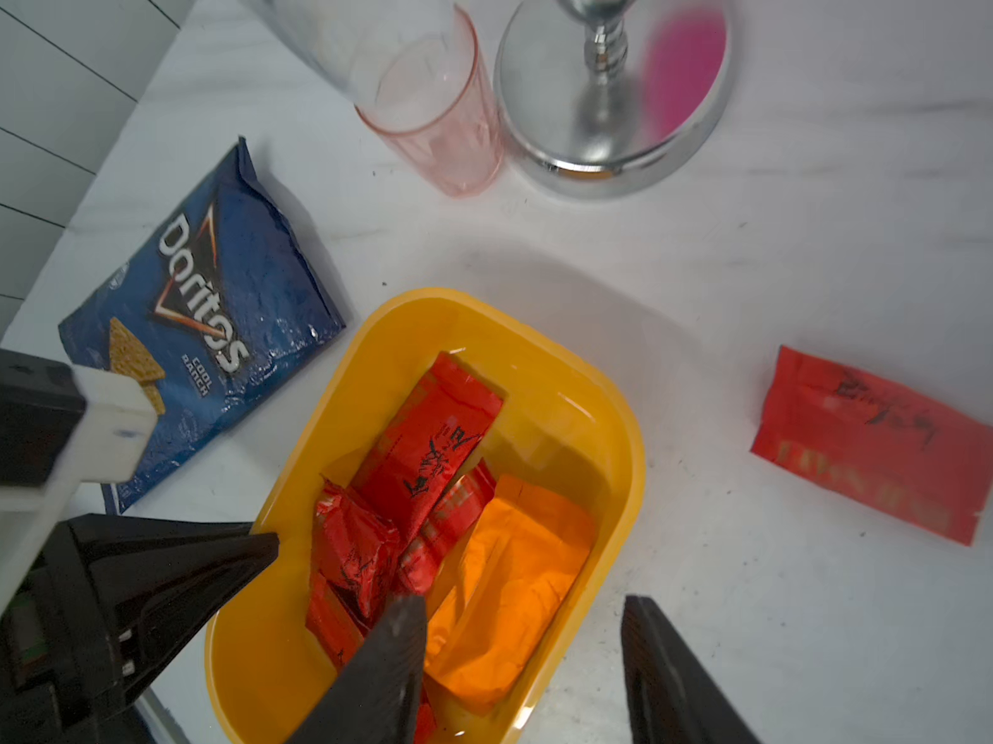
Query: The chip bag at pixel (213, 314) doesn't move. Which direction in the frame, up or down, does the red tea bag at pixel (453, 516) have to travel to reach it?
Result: Up
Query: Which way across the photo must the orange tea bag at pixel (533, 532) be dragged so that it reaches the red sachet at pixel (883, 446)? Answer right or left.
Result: Right
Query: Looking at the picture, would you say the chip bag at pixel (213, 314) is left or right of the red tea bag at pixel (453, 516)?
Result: Left
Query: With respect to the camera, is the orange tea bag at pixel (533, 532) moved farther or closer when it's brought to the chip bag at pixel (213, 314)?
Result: Farther
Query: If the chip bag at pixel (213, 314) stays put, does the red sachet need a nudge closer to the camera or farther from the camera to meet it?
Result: Farther
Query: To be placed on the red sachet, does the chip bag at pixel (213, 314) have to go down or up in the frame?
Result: Down
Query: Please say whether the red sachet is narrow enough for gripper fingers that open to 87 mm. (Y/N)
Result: Y
